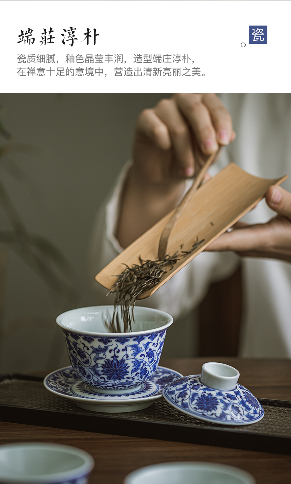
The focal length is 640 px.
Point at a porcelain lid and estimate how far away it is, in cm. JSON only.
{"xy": [213, 399], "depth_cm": 47.2}
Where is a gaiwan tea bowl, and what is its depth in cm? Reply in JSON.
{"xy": [114, 348], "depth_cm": 48.4}
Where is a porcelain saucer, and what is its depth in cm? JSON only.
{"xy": [108, 401], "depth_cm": 48.7}
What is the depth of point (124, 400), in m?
0.487
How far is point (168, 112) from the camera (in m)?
0.694
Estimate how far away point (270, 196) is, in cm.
61.7
